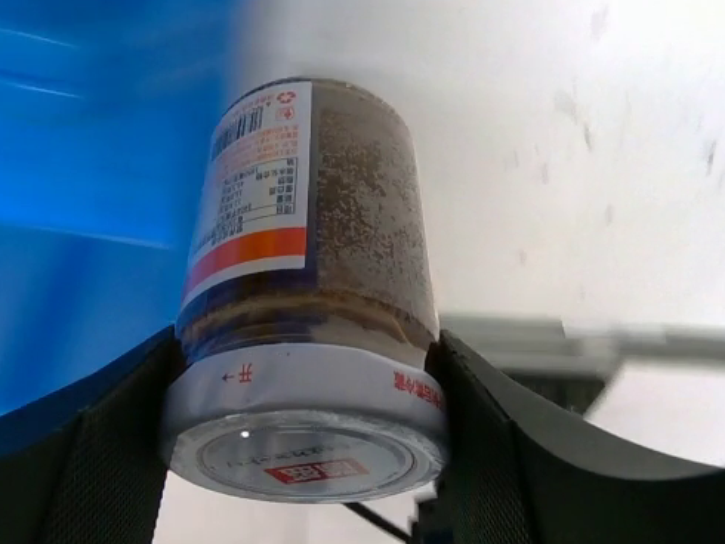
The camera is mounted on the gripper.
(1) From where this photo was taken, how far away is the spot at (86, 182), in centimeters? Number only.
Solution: 28.2
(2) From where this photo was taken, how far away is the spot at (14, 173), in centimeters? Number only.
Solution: 27.5
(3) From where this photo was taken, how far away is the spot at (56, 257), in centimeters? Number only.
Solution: 28.6
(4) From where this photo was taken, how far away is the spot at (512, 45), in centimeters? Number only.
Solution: 26.1
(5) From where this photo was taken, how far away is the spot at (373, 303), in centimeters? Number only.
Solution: 11.6
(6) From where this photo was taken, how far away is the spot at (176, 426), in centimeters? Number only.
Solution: 10.6
